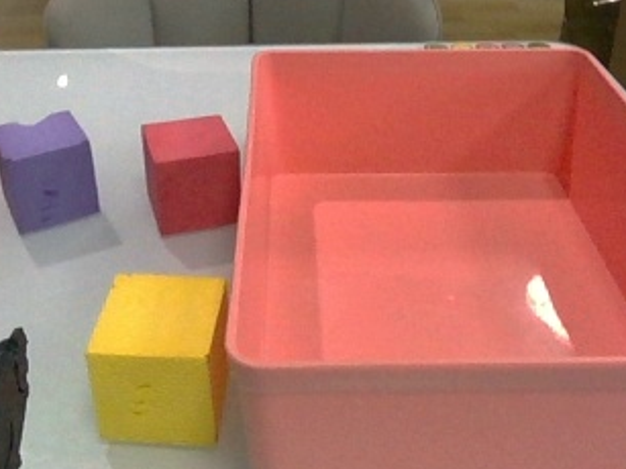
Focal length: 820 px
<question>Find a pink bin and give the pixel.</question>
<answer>467,425</answer>
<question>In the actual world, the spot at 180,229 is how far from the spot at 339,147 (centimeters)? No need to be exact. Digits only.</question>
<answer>15</answer>
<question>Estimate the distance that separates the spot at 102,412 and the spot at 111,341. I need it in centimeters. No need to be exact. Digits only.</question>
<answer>4</answer>
